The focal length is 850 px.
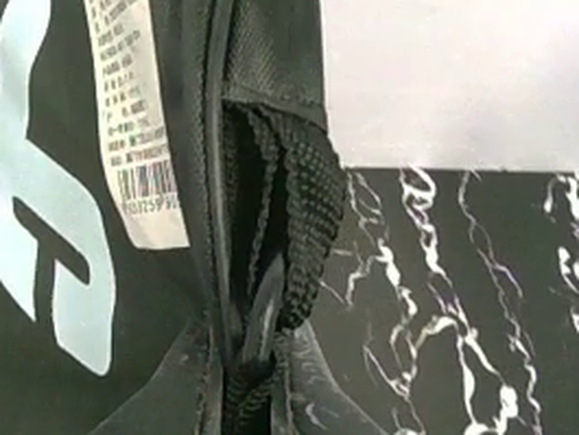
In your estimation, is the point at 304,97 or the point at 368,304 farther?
the point at 368,304

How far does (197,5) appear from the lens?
117mm

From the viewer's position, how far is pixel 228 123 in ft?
0.363

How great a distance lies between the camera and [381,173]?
63.1cm

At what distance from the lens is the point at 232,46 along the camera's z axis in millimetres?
110

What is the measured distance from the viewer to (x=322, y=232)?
11.5cm

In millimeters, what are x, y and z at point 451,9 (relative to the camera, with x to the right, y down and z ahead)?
(95, -122, 506)

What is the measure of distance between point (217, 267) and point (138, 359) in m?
0.051

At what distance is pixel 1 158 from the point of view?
0.202 m

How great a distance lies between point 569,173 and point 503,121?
10.2cm

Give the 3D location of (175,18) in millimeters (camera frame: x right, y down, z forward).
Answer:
(-16, -29, 122)

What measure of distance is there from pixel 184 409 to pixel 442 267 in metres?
0.512

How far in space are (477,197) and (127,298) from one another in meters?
0.516

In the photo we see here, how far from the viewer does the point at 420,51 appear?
0.534 m

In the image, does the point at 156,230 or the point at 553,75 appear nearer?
the point at 156,230

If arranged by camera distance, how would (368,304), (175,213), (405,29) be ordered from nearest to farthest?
(175,213)
(405,29)
(368,304)

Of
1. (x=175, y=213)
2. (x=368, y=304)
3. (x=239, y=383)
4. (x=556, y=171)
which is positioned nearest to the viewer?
(x=239, y=383)

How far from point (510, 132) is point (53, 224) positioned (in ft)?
1.622

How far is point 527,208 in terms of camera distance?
647 mm

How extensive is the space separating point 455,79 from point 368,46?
74 millimetres

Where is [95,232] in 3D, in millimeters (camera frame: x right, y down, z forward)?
(-37, 3, 162)

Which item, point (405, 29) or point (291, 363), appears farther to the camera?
point (405, 29)

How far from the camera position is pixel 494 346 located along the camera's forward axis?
571 mm
